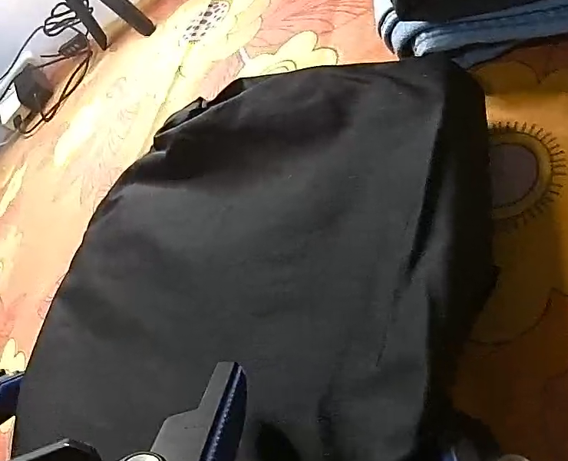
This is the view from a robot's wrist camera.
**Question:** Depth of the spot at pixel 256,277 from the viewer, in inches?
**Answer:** about 5.3 inches

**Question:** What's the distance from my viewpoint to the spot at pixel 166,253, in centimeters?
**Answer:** about 16.6 centimeters

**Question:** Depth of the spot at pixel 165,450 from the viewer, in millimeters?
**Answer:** about 83 millimeters

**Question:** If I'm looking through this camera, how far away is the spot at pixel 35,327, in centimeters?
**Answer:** about 27.3 centimeters

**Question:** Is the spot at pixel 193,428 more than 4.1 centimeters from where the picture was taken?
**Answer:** yes

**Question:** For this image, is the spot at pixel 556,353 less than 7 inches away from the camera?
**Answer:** yes

